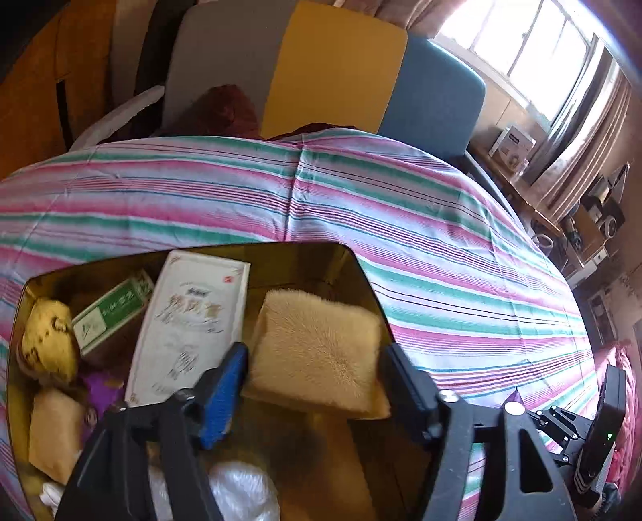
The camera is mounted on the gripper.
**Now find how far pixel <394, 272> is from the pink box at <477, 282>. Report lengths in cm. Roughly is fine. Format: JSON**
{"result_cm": null}

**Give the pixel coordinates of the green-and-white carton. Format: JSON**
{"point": [112, 313]}

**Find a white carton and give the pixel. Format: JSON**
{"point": [192, 324]}

